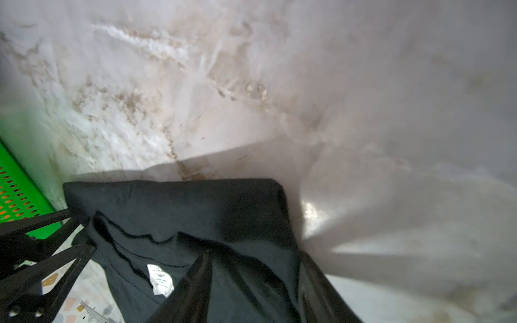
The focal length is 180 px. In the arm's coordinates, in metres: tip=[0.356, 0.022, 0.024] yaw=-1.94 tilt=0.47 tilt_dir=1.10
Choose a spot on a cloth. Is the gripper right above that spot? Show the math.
Cloth: pixel (155, 223)
Where the gripper would land: (256, 262)
Gap right in the image: about -0.077 m
Gap up in the image: about -0.005 m, ignoring height (the point only appears above the landing spot because of the viewpoint)
Image right, in the arm's axes = (cos(yaw), sin(yaw)) = (cos(-1.94), sin(-1.94)) = (-0.361, -0.933)
Image up, in the arm's axes = (-sin(yaw), cos(yaw)) = (0.933, -0.361)
Move = gap right * image right + gap up * image up = -0.077 * (-0.361, -0.933) + (-0.005) * (0.933, -0.361) = (0.023, 0.074) m
Goal = tip + move = (0.356, 0.022) + (0.023, 0.074) = (0.379, 0.096) m
Length of the move = sqrt(0.023^2 + 0.074^2) = 0.077 m
Lined up (within 0.02 m)? 0.077 >= 0.02, so no
